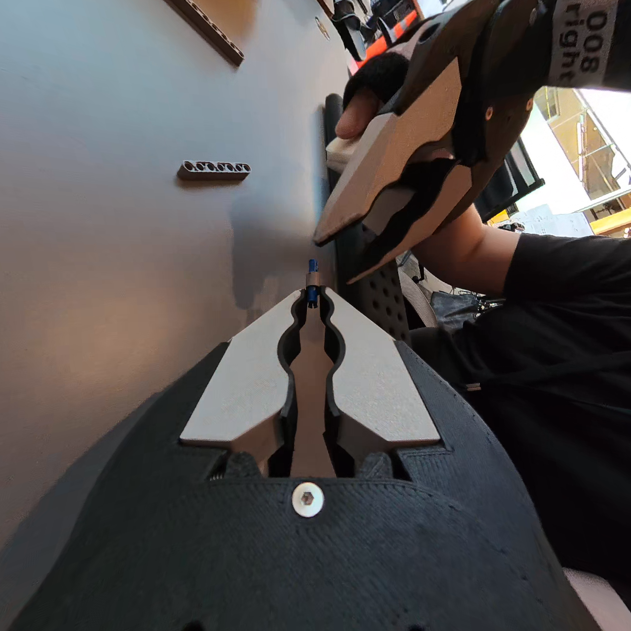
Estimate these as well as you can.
- Tell me the distance between the camera and the spot at column 396, row 202.
1. 172 millimeters
2. 98 millimeters
- 1. 172 millimeters
- does the spot at column 147, row 306 exceed 300 millimeters in distance from the camera
1. Yes
2. No
- 2. No
- Tell me the distance from the viewpoint to the spot at column 9, row 328.
1. 92 millimeters
2. 52 millimeters
- 1. 92 millimeters
